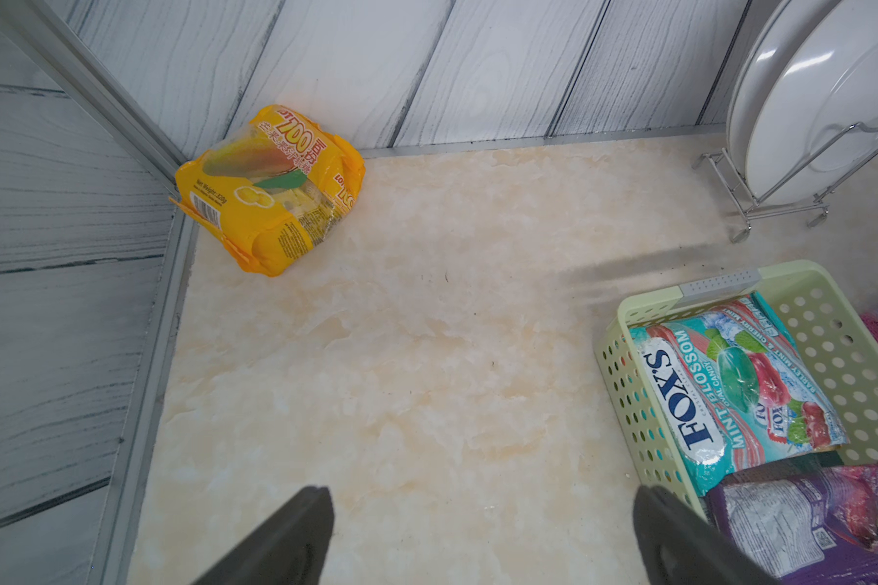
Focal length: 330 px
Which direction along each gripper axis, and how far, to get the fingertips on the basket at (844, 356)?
You'd move 328 mm right, 76 mm down and 178 mm forward.
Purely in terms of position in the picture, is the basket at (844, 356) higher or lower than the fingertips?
In the picture, the basket at (844, 356) appears higher than the fingertips.
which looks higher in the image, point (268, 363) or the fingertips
Point (268, 363) is higher in the image.
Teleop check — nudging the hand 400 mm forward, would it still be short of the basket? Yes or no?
no
